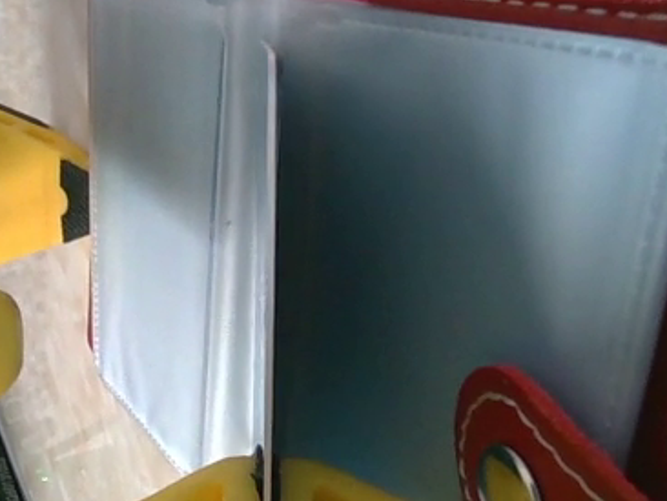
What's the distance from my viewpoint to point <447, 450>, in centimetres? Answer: Estimated at 8.5 cm.
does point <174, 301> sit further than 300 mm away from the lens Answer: Nope
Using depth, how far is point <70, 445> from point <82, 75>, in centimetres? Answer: Straight line: 14.9 cm.
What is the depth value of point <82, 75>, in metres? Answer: Looks like 0.203 m.
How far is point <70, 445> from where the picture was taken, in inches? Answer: Looks like 10.8 in.
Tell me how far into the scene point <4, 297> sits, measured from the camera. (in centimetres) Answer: I'd estimate 10.6 cm.
